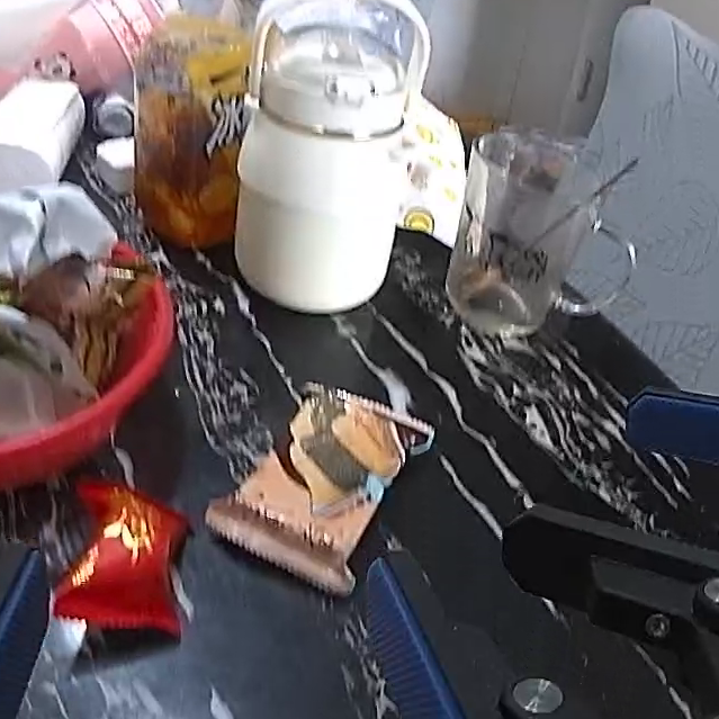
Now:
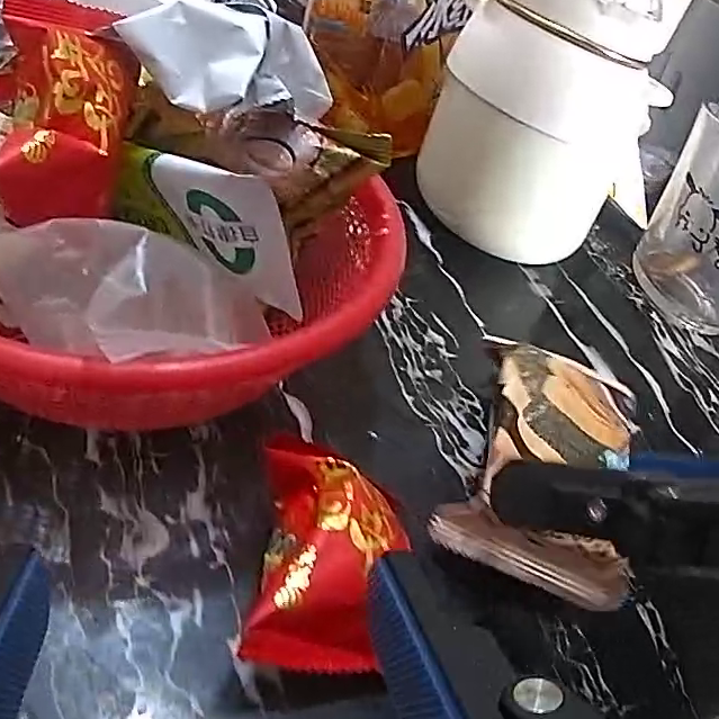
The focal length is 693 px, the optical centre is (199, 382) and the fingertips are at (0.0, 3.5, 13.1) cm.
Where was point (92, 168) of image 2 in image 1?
out of view
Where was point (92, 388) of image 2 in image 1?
out of view
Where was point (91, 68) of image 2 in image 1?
out of view
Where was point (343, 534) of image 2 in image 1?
[117, 538]
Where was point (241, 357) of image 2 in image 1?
[47, 435]
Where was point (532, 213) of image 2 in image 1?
[318, 274]
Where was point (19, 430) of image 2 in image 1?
out of view
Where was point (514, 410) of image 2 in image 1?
[291, 438]
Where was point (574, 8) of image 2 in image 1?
[308, 108]
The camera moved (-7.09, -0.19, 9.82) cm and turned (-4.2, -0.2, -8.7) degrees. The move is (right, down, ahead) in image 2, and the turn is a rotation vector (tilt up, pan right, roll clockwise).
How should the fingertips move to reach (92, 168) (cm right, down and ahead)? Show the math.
Same point in image 1: out of view, so can't triangulate
Depth by eye ≈ 17.7 cm
Right of the camera ≈ -2.9 cm
Down from the camera ≈ -5.7 cm
Offset = (right, down, depth) - fingertips = (-2.9, -5.7, 17.7) - (0.0, 3.5, 13.1) = (-2.9, -9.2, 4.6) cm
Between the fingers? no
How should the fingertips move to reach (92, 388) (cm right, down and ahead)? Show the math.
Same point in image 1: out of view, so can't triangulate
Depth by eye ≈ 15.1 cm
Right of the camera = (x - centre x) · depth / focal length = (92 - 199) · 15.1 / 693 = -2.3 cm
Down from the camera = (y - centre y) · depth / focal length = (388 - 382) · 15.1 / 693 = 0.1 cm
Offset = (right, down, depth) - fingertips = (-2.3, 0.1, 15.1) - (0.0, 3.5, 13.1) = (-2.3, -3.4, 2.0) cm
Between the fingers? no
